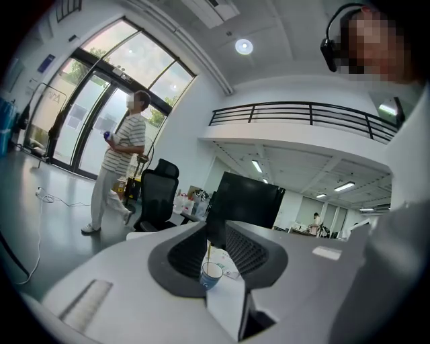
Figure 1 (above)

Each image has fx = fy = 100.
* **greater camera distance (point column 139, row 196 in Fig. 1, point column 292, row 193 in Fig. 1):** Point column 292, row 193 in Fig. 1.
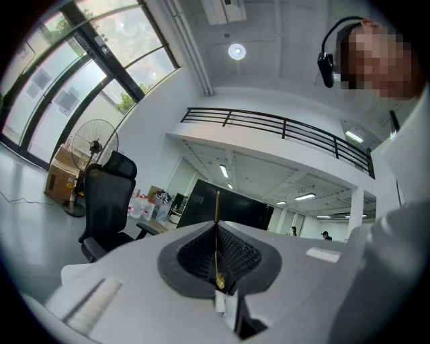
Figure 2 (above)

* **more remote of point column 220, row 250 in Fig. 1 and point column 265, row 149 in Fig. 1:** Point column 265, row 149 in Fig. 1.
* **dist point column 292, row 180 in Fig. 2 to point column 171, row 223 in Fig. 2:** 4.03 m.
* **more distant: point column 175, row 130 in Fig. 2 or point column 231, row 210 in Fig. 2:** Point column 175, row 130 in Fig. 2.
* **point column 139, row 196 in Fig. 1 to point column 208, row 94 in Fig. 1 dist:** 3.94 m.
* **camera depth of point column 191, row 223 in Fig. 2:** 0.42 m.
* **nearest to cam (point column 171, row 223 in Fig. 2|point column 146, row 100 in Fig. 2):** Point column 146, row 100 in Fig. 2.
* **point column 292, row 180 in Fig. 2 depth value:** 2.54 m.
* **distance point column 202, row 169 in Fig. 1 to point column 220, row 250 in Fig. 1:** 3.39 m.
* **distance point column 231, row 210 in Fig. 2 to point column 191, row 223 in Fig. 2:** 0.19 m.
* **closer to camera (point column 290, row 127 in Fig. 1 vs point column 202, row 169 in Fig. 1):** Point column 290, row 127 in Fig. 1.
